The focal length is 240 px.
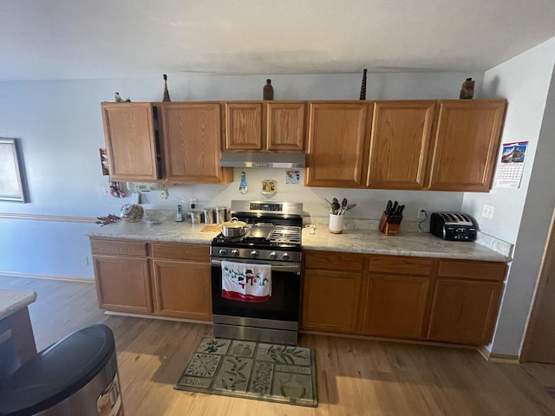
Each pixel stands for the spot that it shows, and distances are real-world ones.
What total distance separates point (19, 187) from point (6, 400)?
133 inches

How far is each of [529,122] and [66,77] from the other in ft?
14.3

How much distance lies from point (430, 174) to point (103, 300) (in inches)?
132

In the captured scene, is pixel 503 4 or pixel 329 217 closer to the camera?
pixel 503 4

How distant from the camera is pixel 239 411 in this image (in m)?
1.61

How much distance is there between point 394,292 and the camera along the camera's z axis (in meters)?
2.10

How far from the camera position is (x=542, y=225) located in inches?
72.3

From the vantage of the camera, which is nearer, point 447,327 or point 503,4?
point 503,4

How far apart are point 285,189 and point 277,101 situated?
0.88 meters

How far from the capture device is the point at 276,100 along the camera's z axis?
93.0 inches

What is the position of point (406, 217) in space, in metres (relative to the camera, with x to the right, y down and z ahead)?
(1.35, 0.10, 2.55)

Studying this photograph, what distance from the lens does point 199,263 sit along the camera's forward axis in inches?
87.6

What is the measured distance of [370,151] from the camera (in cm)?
221

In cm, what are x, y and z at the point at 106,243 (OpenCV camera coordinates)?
(-162, 34, 231)

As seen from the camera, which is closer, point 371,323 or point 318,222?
point 371,323

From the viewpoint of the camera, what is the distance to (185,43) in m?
1.80

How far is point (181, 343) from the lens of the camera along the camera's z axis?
217 cm

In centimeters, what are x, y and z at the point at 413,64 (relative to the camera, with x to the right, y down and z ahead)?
(119, -125, 213)

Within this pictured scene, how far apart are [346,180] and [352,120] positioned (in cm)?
53

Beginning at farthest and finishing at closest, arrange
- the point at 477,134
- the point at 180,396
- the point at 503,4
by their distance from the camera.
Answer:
the point at 477,134 > the point at 180,396 > the point at 503,4

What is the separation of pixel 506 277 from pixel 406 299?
0.77 meters

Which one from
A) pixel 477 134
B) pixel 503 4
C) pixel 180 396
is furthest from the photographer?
pixel 477 134

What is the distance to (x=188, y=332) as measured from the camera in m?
2.31
